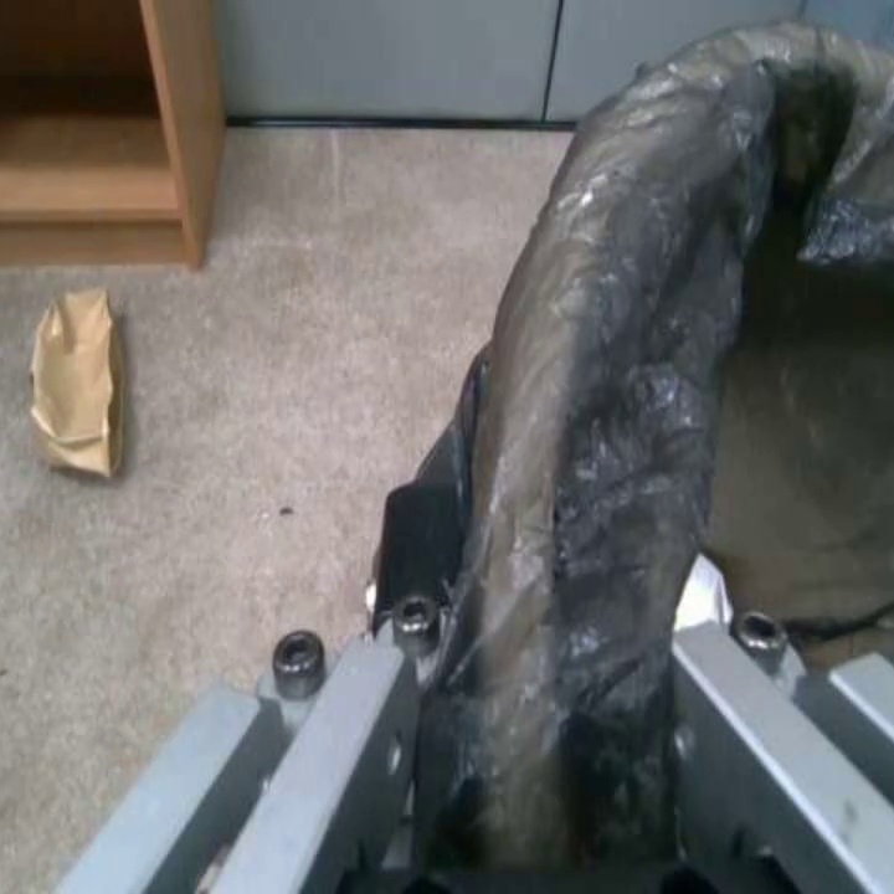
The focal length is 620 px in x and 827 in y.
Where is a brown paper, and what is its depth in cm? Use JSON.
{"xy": [77, 352], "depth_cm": 69.4}
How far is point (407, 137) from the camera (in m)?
1.13
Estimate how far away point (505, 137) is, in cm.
116.5
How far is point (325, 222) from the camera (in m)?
0.96
